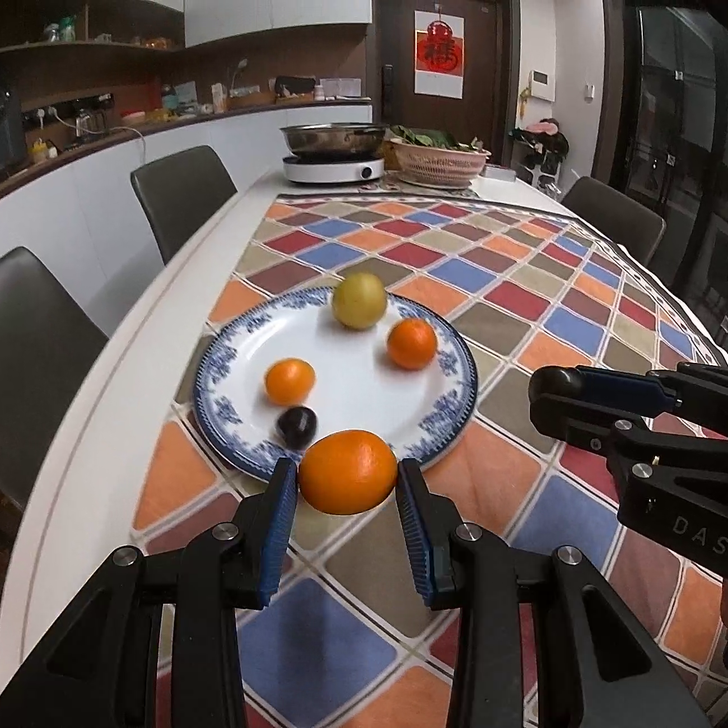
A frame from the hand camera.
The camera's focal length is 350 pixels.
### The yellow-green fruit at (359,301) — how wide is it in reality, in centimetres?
4.7 centimetres.

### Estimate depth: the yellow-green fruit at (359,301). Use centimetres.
27.6 centimetres.

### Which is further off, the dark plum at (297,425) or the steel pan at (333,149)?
The steel pan.

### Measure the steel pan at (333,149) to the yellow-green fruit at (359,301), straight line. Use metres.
0.584 metres.

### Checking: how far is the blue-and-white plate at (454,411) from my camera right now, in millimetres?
225 millimetres.

